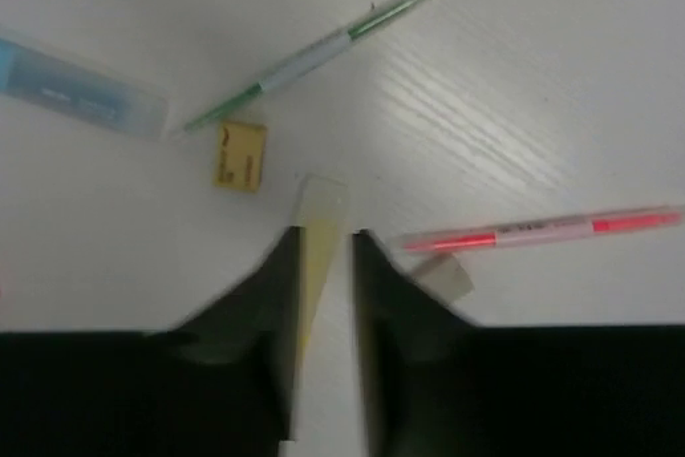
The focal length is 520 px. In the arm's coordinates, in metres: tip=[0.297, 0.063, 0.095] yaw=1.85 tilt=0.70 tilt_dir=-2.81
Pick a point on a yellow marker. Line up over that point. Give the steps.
Yellow marker: at (321, 222)
Where the gripper would land: (339, 169)
Error right in the image ~ -0.009 m
Error up in the image ~ -0.027 m
Image right, in the arm's axes = (cos(yaw), sin(yaw)) = (cos(1.85), sin(1.85)) = (-0.276, 0.961)
Image up, in the arm's axes = (-sin(yaw), cos(yaw)) = (-0.961, -0.276)
Move = error right * image right + error up * image up = -0.009 * (-0.276, 0.961) + (-0.027) * (-0.961, -0.276) = (0.028, -0.001) m
Goal = tip + move = (0.297, 0.063) + (0.028, -0.001) = (0.325, 0.062) m
Length of the move = sqrt(0.028**2 + (-0.001)**2) = 0.028 m
Lined up already (within 0.02 m)? 0.028 >= 0.02, so no
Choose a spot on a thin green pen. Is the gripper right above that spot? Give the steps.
Thin green pen: at (313, 56)
Where the gripper would land: (339, 169)
Error right in the image ~ -0.011 m
Error up in the image ~ 0.055 m
Image right, in the arm's axes = (cos(yaw), sin(yaw)) = (cos(1.85), sin(1.85)) = (-0.276, 0.961)
Image up, in the arm's axes = (-sin(yaw), cos(yaw)) = (-0.961, -0.276)
Move = error right * image right + error up * image up = -0.011 * (-0.276, 0.961) + 0.055 * (-0.961, -0.276) = (-0.050, -0.026) m
Goal = tip + move = (0.297, 0.063) + (-0.050, -0.026) = (0.247, 0.037) m
Length of the move = sqrt((-0.050)**2 + (-0.026)**2) = 0.056 m
Lined up (within 0.02 m)? 0.056 >= 0.02, so no
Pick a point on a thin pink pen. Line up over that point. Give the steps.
Thin pink pen: at (546, 230)
Where the gripper would land: (339, 169)
Error right in the image ~ 0.105 m
Error up in the image ~ -0.031 m
Image right, in the arm's axes = (cos(yaw), sin(yaw)) = (cos(1.85), sin(1.85)) = (-0.276, 0.961)
Image up, in the arm's axes = (-sin(yaw), cos(yaw)) = (-0.961, -0.276)
Move = error right * image right + error up * image up = 0.105 * (-0.276, 0.961) + (-0.031) * (-0.961, -0.276) = (0.001, 0.109) m
Goal = tip + move = (0.297, 0.063) + (0.001, 0.109) = (0.298, 0.172) m
Length of the move = sqrt(0.001**2 + 0.109**2) = 0.109 m
Lined up already (within 0.02 m)? 0.109 >= 0.02, so no
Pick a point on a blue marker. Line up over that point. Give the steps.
Blue marker: at (41, 79)
Where the gripper would land: (339, 169)
Error right in the image ~ -0.142 m
Error up in the image ~ 0.047 m
Image right, in the arm's axes = (cos(yaw), sin(yaw)) = (cos(1.85), sin(1.85)) = (-0.276, 0.961)
Image up, in the arm's axes = (-sin(yaw), cos(yaw)) = (-0.961, -0.276)
Move = error right * image right + error up * image up = -0.142 * (-0.276, 0.961) + 0.047 * (-0.961, -0.276) = (-0.006, -0.149) m
Goal = tip + move = (0.297, 0.063) + (-0.006, -0.149) = (0.291, -0.086) m
Length of the move = sqrt((-0.006)**2 + (-0.149)**2) = 0.149 m
Lined up already (within 0.02 m)? 0.149 >= 0.02, so no
